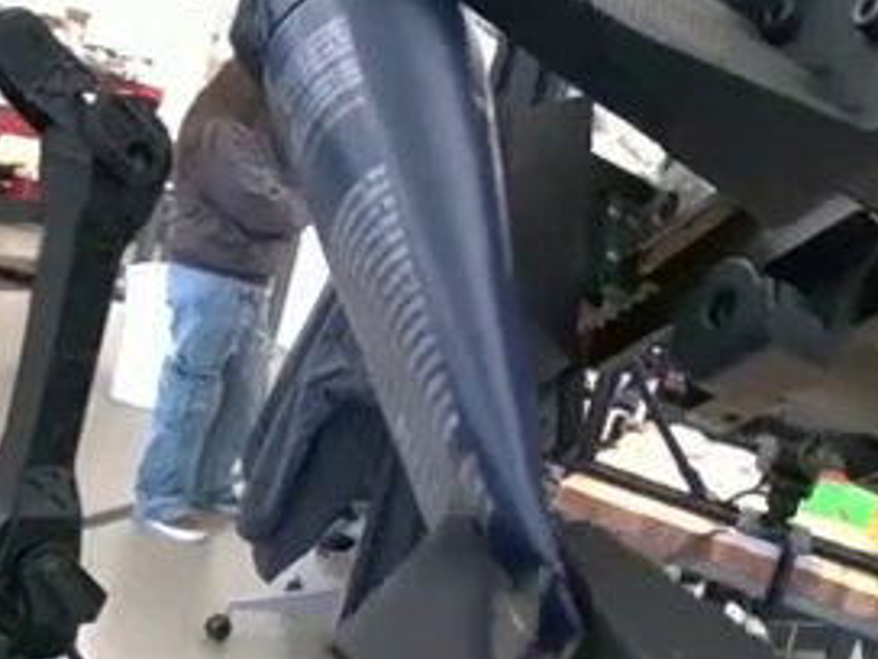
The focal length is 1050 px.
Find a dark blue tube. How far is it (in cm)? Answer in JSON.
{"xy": [376, 72], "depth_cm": 13.3}
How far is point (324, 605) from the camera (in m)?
3.141
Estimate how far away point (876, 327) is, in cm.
16.4
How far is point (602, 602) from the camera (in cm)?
8.7
